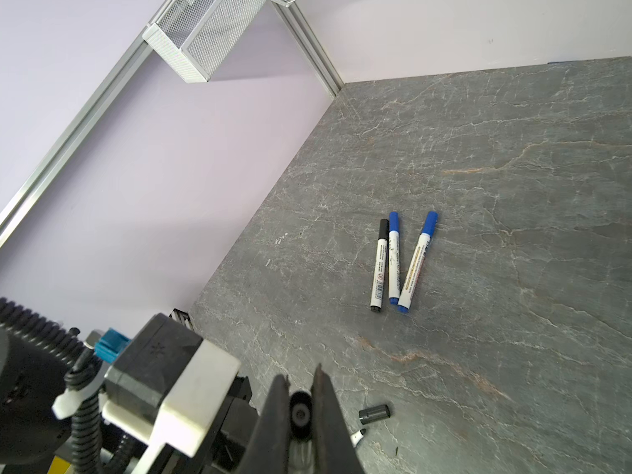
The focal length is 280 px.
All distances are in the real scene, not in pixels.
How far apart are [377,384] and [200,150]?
566 mm

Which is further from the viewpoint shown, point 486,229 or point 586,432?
point 486,229

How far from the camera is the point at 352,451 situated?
0.064 metres

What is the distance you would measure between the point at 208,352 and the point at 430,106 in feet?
1.783

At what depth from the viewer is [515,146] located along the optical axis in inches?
15.37

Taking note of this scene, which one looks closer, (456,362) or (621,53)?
(456,362)

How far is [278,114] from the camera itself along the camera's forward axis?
0.706 m

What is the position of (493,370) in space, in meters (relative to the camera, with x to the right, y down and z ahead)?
(0.177, 0.125, 0.296)

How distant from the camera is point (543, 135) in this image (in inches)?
14.74

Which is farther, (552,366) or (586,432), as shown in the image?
(552,366)

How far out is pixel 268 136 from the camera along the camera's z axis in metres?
0.708

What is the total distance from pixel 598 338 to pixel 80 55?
0.802m

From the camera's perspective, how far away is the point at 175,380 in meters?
0.110

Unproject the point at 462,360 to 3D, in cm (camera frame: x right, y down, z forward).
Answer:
(15.5, 12.4, 31.4)

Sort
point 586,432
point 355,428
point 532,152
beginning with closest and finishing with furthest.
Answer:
point 586,432 < point 355,428 < point 532,152

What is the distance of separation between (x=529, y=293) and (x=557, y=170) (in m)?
0.148

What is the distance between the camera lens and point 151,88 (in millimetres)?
541

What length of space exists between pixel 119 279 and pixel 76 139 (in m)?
0.291

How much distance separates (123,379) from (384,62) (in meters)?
0.690

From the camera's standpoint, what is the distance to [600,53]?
14.87 inches

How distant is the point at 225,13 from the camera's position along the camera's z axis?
0.444m

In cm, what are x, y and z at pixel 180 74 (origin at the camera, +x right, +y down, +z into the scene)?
(-26.6, -29.9, 52.4)

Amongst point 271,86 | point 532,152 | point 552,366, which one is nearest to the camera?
point 552,366
